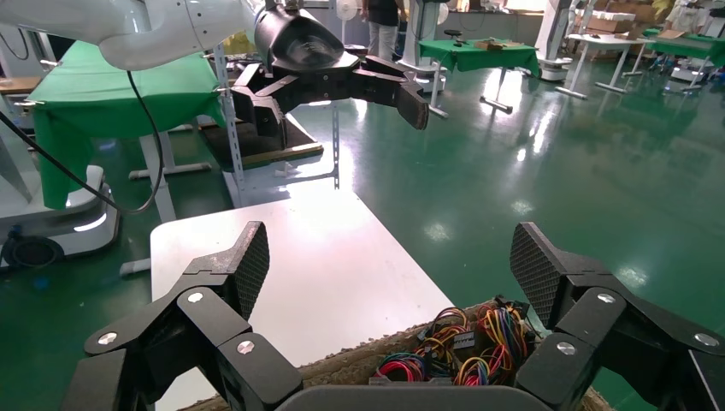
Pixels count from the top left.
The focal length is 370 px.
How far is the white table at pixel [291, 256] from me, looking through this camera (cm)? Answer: ~90.7 centimetres
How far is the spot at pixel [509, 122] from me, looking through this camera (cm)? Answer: ~349.7 centimetres
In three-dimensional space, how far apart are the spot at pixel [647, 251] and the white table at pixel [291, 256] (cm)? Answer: ~201.0 centimetres
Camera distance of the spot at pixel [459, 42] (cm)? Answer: ~352.3 centimetres
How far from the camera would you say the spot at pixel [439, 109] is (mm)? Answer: ~3737 millimetres
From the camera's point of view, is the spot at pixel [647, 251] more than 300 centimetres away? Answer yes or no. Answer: no
